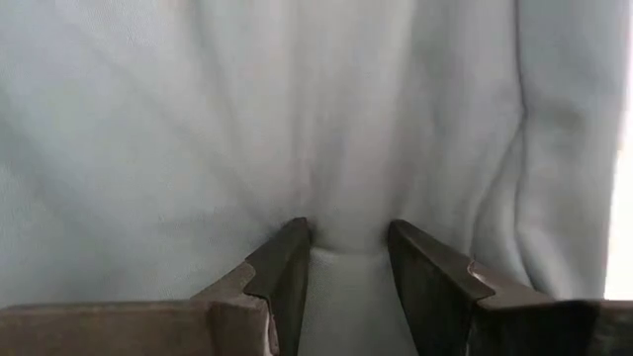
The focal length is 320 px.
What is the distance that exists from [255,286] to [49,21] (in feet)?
0.33

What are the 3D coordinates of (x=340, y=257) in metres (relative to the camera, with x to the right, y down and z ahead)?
(0.008, 0.027, 0.114)

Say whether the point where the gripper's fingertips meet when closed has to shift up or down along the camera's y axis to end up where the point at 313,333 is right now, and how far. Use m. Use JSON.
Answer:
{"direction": "down", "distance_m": 0.034}

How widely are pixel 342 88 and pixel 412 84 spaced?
2.5cm

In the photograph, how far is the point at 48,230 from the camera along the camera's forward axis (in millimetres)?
97

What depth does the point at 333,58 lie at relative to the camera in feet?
0.34

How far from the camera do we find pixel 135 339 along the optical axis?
3.6cm

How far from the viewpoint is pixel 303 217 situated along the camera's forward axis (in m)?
0.11

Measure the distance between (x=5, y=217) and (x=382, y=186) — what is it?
11.6 cm

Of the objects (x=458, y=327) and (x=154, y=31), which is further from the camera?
(x=154, y=31)

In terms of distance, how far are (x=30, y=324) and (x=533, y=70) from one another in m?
0.14

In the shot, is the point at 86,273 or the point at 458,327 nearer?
the point at 458,327

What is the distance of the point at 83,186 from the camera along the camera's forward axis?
3.92 inches

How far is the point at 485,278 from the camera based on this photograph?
0.07m

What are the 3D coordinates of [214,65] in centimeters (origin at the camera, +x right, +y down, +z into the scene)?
(-3.4, -3.7, 10.3)

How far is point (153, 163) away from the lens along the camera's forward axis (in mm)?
104

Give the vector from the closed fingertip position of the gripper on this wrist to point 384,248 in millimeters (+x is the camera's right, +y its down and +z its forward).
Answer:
(13, 5, 4)

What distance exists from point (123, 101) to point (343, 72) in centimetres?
7.1

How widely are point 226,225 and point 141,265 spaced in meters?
0.03

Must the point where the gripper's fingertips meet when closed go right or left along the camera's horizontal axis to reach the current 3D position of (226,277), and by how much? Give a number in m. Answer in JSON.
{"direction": "left", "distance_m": 0.030}

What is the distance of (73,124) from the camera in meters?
0.10

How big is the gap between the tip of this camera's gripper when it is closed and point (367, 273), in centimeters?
1.6

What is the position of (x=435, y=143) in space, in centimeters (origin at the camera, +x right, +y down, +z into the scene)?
(4.0, -1.3, 11.0)

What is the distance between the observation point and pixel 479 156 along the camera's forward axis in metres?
0.11
